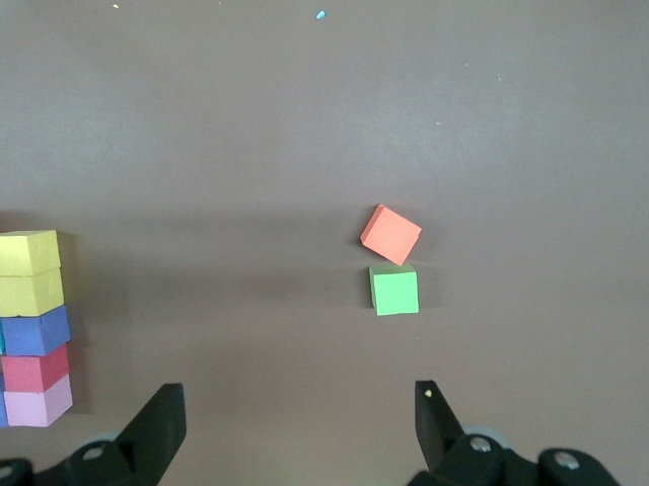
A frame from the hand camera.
Query: For the yellow block seen at 27,252 to end up at the green cube seen at 392,282, does it shift right or left?
Result: right
Query: From what you can see, is the orange block seen at 390,235 narrow enough to fit between fingers opened to 10 cm? (Y/N)
Result: Y
Query: The green cube seen at 392,282 needs to end up where the orange block seen at 390,235 is; how far left/right, up/down and forward/back should it go by the camera's axes?
Result: 0.5 cm to the left / 6.5 cm up / 1.3 cm back
